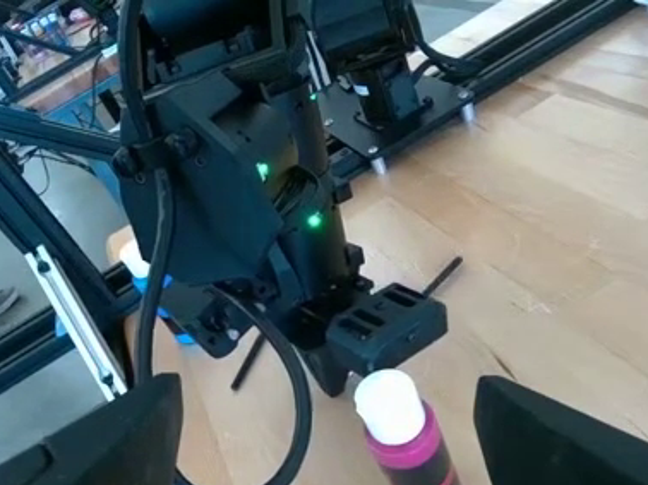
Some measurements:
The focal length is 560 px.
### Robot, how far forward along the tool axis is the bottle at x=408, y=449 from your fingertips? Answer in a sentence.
Counting only the direction the gripper points, the bottle at x=408, y=449 is ahead of the jaw tips by 11.3 cm.

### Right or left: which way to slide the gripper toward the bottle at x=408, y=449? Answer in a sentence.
The side of the gripper that the bottle at x=408, y=449 is on is the right.

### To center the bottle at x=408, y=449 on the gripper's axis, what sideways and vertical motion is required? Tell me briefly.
Move 4.5 cm to the right and 9.1 cm down.

